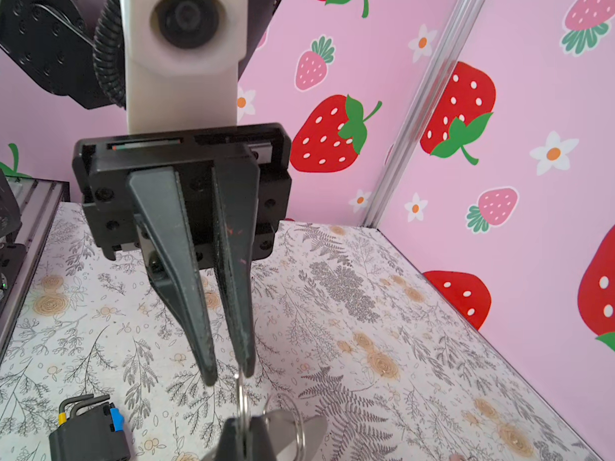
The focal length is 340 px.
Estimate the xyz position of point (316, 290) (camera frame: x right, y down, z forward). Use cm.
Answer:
(1.0, 9.9, 59.1)

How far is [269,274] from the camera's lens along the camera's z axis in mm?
584

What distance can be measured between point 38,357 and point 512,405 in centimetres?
62.0

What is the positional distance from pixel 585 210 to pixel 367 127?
0.411 metres

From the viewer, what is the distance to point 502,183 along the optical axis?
0.687 metres

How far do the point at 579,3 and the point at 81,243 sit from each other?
0.849 meters

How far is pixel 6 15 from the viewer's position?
17.6 centimetres

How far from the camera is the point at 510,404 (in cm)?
52.5

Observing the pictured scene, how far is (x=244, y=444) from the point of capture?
0.078 meters

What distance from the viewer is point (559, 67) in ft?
2.068

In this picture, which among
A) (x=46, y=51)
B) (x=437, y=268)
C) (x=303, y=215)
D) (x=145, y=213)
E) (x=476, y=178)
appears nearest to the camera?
(x=145, y=213)

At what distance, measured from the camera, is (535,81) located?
65.8cm

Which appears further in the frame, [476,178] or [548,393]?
[476,178]

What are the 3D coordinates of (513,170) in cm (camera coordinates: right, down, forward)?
(35.0, -9.6, 67.1)

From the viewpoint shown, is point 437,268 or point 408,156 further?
point 408,156

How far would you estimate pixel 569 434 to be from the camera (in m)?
0.520

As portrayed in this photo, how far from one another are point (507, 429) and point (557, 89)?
494mm

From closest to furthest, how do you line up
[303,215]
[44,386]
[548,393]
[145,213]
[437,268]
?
[145,213] < [44,386] < [548,393] < [437,268] < [303,215]

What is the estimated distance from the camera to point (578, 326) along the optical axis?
1.869ft

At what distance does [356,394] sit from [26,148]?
68.4 centimetres

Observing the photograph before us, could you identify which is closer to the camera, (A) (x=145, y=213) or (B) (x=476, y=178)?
(A) (x=145, y=213)

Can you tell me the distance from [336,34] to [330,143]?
20.3 cm

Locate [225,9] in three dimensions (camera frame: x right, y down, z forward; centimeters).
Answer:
(-2.4, -5.8, 9.4)
